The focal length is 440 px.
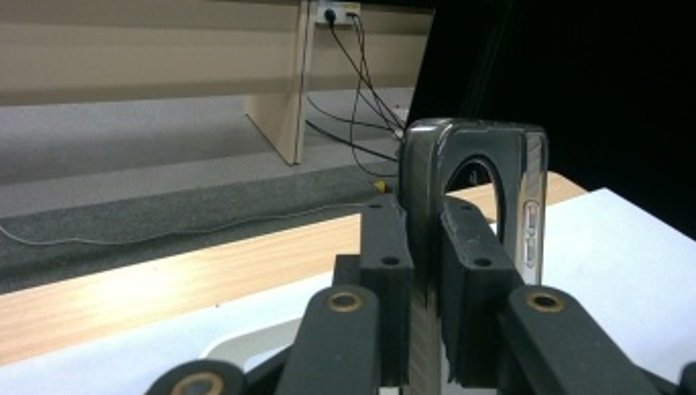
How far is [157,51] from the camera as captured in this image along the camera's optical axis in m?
1.448

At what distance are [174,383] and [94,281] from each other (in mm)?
418

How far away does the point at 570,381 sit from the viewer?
0.051 metres

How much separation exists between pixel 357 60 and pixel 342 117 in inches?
24.67

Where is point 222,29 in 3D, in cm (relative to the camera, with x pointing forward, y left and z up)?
(148.0, 40.6, 54.9)

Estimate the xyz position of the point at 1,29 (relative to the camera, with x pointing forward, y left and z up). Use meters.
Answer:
(1.260, 0.930, 0.452)

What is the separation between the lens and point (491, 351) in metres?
0.078

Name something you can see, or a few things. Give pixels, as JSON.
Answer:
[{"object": "grey phone case", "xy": [479, 192]}]

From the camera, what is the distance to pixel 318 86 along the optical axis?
68.95 inches

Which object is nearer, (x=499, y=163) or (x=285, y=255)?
(x=499, y=163)

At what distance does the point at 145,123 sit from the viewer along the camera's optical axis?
2.071m

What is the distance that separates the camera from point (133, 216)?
4.965 feet

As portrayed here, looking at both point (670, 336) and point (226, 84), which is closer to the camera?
point (670, 336)

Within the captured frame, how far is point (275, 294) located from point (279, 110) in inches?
60.79

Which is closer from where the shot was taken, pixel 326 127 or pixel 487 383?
pixel 487 383

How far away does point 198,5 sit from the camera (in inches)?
55.38

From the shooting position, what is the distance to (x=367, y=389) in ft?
0.171

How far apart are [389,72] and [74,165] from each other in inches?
49.63
